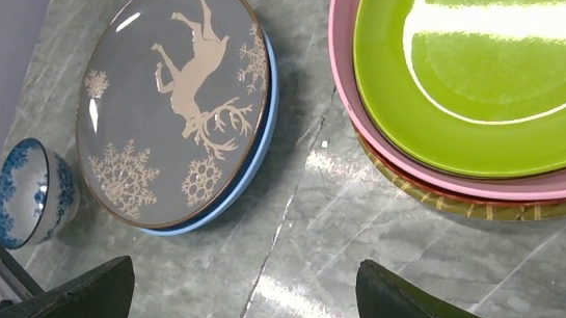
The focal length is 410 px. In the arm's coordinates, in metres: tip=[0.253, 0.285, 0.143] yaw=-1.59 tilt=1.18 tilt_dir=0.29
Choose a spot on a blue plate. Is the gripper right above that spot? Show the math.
Blue plate: at (251, 167)
Spot straight below the gripper: (376, 282)
Offset right in the picture ~ -0.073 m
Offset up in the picture ~ 0.080 m
Picture right, in the arm's axes = (cos(yaw), sin(yaw)) = (cos(-1.59), sin(-1.59)) = (-0.019, -1.000)
Picture up, in the arm's axes = (-sin(yaw), cos(yaw)) = (1.000, -0.019)
Move = offset right * picture right + offset up * picture up = -0.073 * (-0.019, -1.000) + 0.080 * (1.000, -0.019) = (0.081, 0.071) m
New position = tip + move = (0.253, 0.285) + (0.081, 0.071) = (0.334, 0.356) m
Length of the move = sqrt(0.081**2 + 0.071**2) = 0.108 m
Lined up (within 0.02 m)? 0.108 >= 0.02, so no
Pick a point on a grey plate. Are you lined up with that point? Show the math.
Grey plate: at (176, 87)
Spot straight below the gripper: (376, 282)
Offset right in the picture ~ -0.156 m
Offset up in the picture ~ 0.170 m
Picture right, in the arm's axes = (cos(yaw), sin(yaw)) = (cos(-1.59), sin(-1.59)) = (-0.019, -1.000)
Picture up, in the arm's axes = (-sin(yaw), cos(yaw)) = (1.000, -0.019)
Move = offset right * picture right + offset up * picture up = -0.156 * (-0.019, -1.000) + 0.170 * (1.000, -0.019) = (0.173, 0.153) m
New position = tip + move = (0.253, 0.285) + (0.173, 0.153) = (0.426, 0.438) m
Length of the move = sqrt(0.173**2 + 0.153**2) = 0.231 m
Lined up (within 0.02 m)? 0.231 >= 0.02, so no
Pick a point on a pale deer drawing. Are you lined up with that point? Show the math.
Pale deer drawing: at (210, 48)
Spot straight below the gripper: (376, 282)
Offset right in the picture ~ -0.116 m
Offset up in the picture ~ 0.191 m
Picture right, in the arm's axes = (cos(yaw), sin(yaw)) = (cos(-1.59), sin(-1.59)) = (-0.019, -1.000)
Picture up, in the arm's axes = (-sin(yaw), cos(yaw)) = (1.000, -0.019)
Move = offset right * picture right + offset up * picture up = -0.116 * (-0.019, -1.000) + 0.191 * (1.000, -0.019) = (0.193, 0.112) m
New position = tip + move = (0.253, 0.285) + (0.193, 0.112) = (0.446, 0.397) m
Length of the move = sqrt(0.193**2 + 0.112**2) = 0.223 m
Lined up (within 0.02 m)? 0.223 >= 0.02, so no
